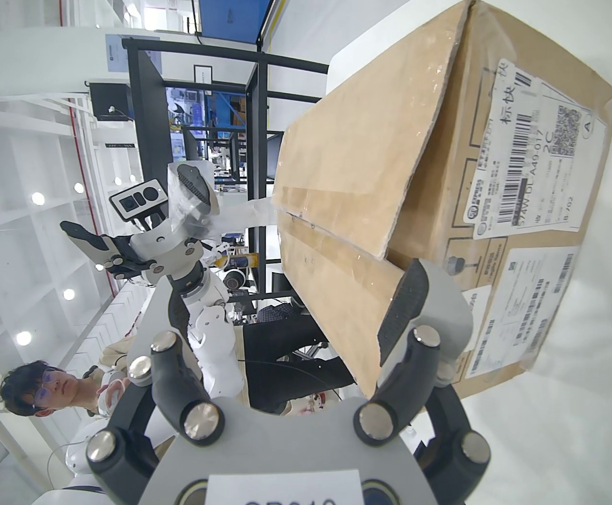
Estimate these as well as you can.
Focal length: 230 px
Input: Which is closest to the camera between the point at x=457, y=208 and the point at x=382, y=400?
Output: The point at x=382, y=400
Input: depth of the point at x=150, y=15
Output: 324.3cm
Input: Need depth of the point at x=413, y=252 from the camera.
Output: 13.1cm
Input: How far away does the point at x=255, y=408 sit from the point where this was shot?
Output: 85.0cm
